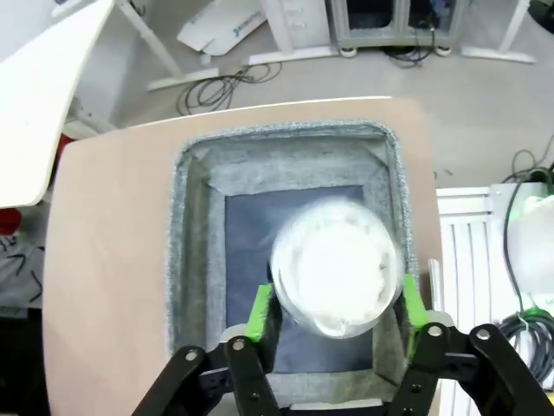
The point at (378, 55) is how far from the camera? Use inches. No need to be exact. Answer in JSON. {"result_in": 54}
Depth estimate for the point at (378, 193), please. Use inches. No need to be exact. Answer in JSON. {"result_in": 13}
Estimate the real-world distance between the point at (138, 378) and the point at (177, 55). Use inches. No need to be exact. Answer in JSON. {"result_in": 71}
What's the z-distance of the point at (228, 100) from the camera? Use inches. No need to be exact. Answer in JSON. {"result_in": 59}
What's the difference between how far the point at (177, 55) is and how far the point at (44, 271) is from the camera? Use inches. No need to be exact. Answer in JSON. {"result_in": 49}
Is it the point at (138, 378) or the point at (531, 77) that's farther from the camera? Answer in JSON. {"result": "point at (531, 77)"}
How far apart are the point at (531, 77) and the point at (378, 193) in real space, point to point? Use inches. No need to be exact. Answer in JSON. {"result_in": 65}
